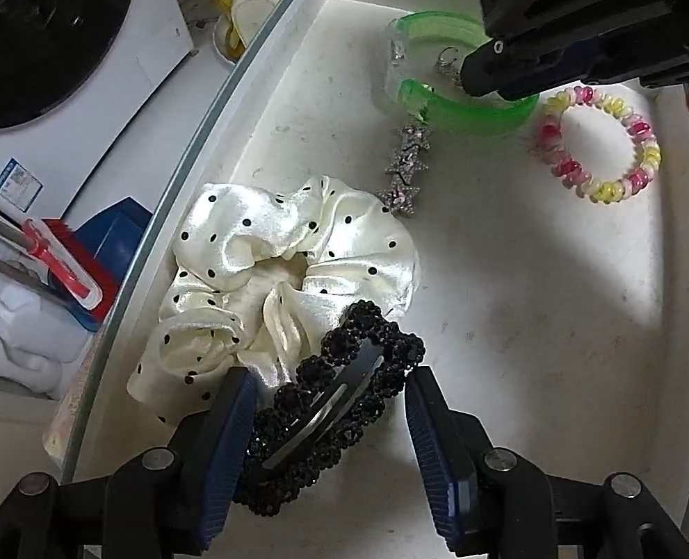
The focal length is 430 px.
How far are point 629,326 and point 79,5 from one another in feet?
2.806

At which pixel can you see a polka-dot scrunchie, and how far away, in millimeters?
(271,273), 132 millimeters

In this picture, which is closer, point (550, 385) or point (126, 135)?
point (550, 385)

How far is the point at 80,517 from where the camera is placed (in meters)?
0.060

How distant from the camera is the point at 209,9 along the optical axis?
1002mm

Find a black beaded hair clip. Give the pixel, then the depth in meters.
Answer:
(327, 419), 0.118 meters

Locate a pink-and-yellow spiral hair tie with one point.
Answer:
[605, 142]

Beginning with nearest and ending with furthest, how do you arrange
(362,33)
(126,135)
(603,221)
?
(603,221) → (362,33) → (126,135)

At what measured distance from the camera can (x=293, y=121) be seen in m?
0.180

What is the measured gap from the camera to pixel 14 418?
49.4 centimetres

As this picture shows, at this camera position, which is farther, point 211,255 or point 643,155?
point 643,155

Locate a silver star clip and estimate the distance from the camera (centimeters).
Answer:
[407,169], 16.7 centimeters

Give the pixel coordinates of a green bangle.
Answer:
[473,117]

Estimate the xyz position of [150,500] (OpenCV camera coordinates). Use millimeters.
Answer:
(-33, 39, 62)

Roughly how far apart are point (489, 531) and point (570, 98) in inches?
7.82

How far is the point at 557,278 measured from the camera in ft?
0.510

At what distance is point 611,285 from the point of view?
15.5cm

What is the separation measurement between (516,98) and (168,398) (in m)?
0.174

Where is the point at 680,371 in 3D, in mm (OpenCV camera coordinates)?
(139, 39, 134)

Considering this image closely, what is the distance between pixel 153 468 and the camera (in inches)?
2.77

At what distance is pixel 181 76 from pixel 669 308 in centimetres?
107.2

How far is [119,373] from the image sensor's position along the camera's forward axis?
12.2 cm

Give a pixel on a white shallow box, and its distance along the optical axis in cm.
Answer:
(215, 128), 14.6 cm
